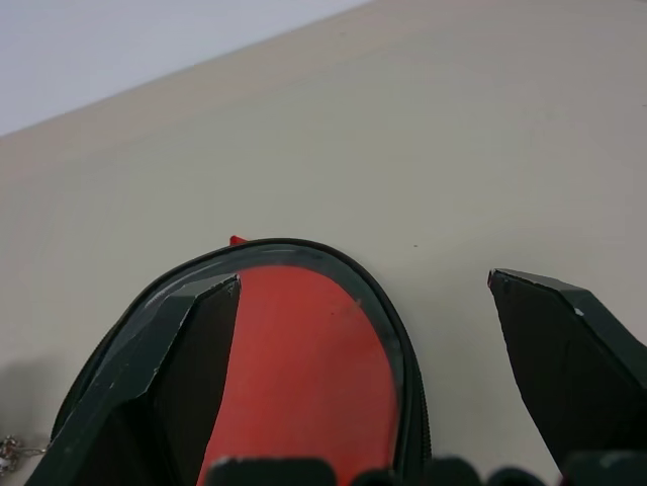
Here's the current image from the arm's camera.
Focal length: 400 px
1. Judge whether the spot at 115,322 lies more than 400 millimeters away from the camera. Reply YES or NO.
NO
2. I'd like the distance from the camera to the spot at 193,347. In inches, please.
About 2.8 inches.
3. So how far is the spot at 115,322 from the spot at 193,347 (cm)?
Straight line: 18.2 centimeters.
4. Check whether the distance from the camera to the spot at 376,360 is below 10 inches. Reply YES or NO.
YES
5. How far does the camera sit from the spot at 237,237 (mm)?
It's about 249 millimeters away.
